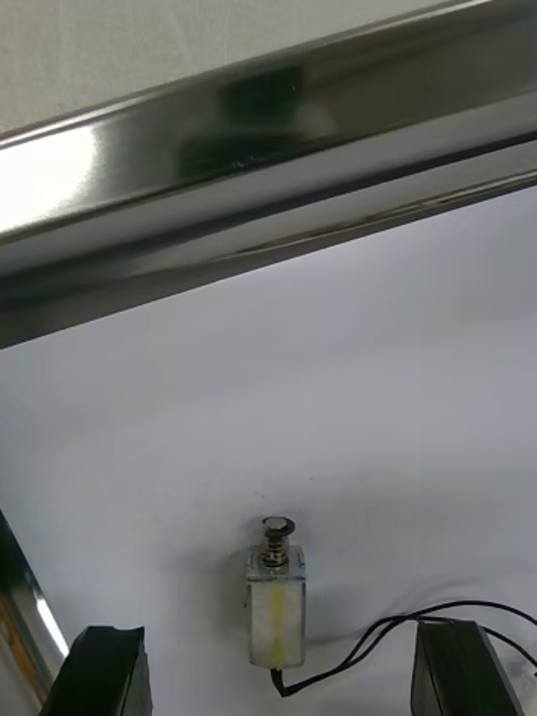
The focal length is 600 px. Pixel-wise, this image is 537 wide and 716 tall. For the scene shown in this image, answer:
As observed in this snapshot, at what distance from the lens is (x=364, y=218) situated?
0.101 metres

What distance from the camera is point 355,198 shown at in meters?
0.092

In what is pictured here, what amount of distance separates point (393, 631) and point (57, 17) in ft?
0.423

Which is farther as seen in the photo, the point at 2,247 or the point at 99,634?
the point at 99,634

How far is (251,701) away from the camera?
12.7 centimetres

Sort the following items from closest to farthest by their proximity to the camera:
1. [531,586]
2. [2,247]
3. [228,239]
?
1. [2,247]
2. [228,239]
3. [531,586]

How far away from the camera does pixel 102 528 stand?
115 millimetres

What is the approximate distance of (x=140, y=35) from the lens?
9.6cm

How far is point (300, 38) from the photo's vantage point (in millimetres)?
96

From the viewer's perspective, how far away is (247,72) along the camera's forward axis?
6.9 cm

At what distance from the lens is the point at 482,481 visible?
0.376 ft

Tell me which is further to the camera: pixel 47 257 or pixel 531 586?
pixel 531 586

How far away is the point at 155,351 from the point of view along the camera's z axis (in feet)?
0.350

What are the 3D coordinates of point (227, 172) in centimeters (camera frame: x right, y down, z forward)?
(-0.5, -2.2, 7.2)

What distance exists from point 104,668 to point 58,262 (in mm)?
62

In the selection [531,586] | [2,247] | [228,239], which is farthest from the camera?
[531,586]

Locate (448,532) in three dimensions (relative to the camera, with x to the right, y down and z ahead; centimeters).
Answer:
(3.6, 3.5, 11.7)

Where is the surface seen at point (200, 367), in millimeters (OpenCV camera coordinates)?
(-12, 2, 108)

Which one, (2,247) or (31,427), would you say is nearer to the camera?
(2,247)

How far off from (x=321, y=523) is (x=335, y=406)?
0.080 ft

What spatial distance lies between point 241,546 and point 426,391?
0.154ft

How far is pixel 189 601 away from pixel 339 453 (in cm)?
4.3
